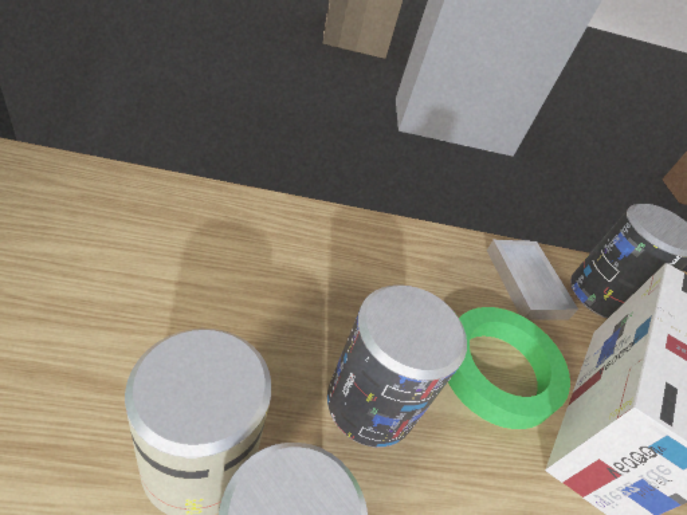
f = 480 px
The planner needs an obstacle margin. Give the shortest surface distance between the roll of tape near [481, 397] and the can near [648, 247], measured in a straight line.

10.1 cm

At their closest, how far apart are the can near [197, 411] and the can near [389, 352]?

6.2 cm

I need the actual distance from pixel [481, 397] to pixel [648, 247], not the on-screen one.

22.5 cm

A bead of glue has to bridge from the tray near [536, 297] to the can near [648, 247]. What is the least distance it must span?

2.4 cm

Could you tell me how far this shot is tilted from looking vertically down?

46°

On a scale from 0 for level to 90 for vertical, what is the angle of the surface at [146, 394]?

0°

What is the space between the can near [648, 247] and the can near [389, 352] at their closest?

24.7 cm

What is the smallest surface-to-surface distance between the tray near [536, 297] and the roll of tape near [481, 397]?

2.2 cm

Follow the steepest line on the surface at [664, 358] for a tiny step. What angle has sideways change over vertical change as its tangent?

90°

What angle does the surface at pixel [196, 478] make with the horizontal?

90°

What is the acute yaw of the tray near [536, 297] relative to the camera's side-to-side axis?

80°

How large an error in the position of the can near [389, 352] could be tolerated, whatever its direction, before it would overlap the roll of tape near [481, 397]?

3.9 cm

